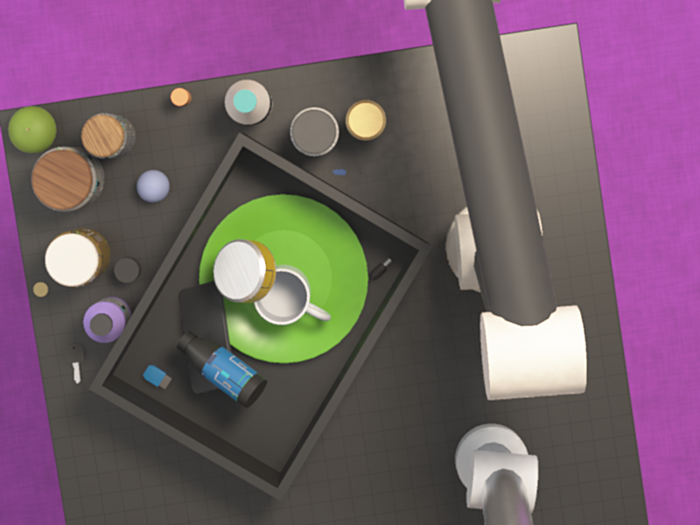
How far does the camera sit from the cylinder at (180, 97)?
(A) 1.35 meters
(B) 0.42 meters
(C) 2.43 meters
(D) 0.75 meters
C

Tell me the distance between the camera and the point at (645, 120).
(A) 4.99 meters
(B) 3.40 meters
B

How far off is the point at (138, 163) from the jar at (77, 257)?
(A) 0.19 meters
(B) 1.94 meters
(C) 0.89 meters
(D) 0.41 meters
A

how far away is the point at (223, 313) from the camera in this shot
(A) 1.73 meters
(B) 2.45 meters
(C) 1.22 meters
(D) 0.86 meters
B

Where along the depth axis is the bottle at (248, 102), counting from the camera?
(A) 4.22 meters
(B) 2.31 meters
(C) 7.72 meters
B

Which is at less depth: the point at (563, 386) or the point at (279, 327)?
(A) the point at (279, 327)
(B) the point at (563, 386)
B

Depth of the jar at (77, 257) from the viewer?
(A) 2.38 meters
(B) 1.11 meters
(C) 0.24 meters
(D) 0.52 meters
A

